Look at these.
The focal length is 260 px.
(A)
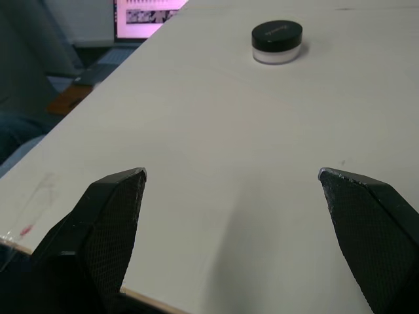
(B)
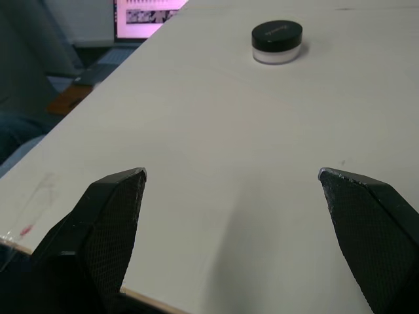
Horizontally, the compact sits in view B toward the right.
